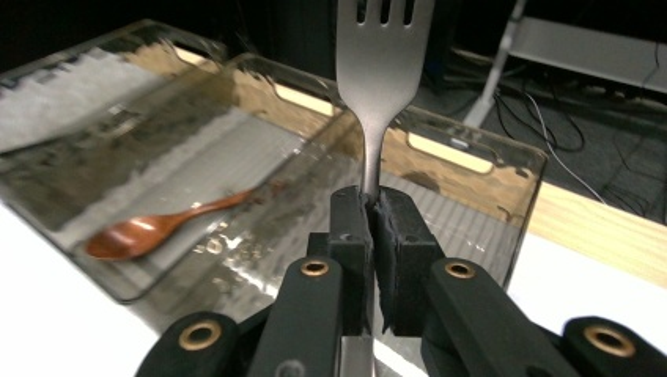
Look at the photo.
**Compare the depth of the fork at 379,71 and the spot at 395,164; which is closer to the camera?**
fork at 379,71

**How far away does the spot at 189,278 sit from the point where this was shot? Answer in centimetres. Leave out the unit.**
22.2

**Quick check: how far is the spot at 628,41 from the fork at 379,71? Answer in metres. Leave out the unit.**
1.574

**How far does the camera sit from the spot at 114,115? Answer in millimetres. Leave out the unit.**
320

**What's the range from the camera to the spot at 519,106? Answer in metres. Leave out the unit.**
1.514

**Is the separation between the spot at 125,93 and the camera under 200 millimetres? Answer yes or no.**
No.

